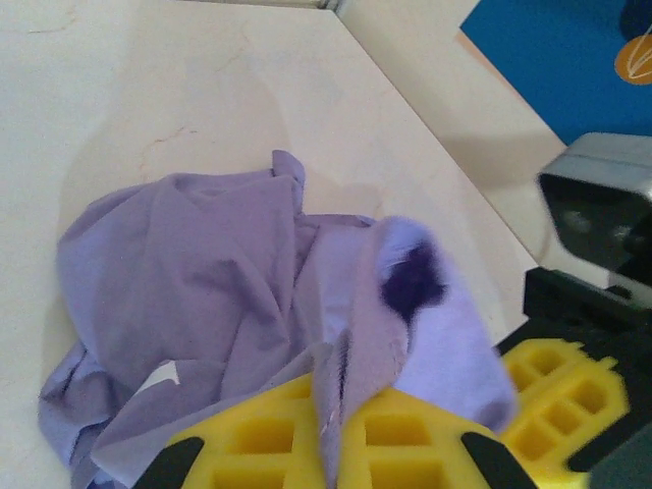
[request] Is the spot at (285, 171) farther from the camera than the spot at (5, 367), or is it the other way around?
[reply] The spot at (285, 171)
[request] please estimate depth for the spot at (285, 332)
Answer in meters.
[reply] About 0.290 meters
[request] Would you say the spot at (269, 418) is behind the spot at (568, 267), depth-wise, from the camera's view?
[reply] No
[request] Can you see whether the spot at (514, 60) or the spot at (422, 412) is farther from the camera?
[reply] The spot at (514, 60)
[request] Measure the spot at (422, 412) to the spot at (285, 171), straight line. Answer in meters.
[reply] About 0.364 meters
